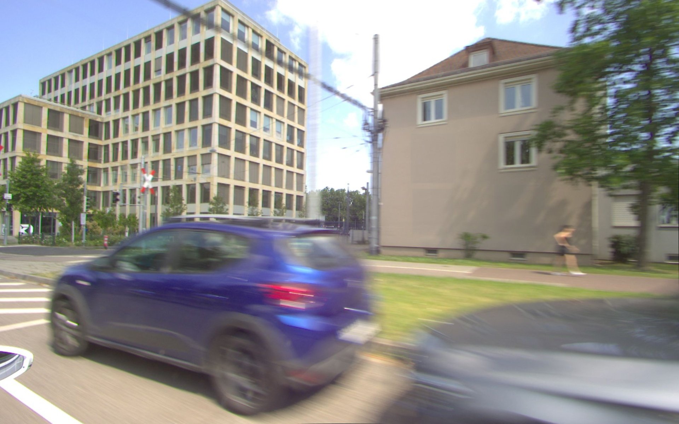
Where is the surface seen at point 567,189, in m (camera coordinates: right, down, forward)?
(11.32, -1.36, 17.24)

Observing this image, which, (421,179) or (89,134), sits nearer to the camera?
(421,179)

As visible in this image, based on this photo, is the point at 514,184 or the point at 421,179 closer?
the point at 514,184

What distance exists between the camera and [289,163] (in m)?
58.3

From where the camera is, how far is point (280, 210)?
162 ft

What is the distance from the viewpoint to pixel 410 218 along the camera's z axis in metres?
21.2

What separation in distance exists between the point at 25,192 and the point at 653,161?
42.4 meters

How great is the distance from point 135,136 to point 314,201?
58.5 m

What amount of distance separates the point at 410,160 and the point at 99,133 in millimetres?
58204

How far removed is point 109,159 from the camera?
190ft

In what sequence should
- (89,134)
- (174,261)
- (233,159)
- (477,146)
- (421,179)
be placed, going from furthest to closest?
(89,134)
(233,159)
(421,179)
(477,146)
(174,261)

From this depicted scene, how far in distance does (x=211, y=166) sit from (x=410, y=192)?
104 ft

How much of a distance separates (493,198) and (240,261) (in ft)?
60.8

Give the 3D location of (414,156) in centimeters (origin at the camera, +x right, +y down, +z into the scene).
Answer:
(458, -363, 2123)

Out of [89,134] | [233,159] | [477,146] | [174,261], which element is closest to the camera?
[174,261]

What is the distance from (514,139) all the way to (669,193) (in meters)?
6.81

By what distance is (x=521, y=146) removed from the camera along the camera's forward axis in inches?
822

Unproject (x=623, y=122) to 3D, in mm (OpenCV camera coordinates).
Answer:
(11117, -3617, 13599)

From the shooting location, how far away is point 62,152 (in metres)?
53.5

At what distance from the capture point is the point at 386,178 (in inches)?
869

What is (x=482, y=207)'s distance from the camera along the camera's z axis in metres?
19.2

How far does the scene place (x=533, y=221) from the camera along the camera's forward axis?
18035mm

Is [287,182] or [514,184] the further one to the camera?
[287,182]
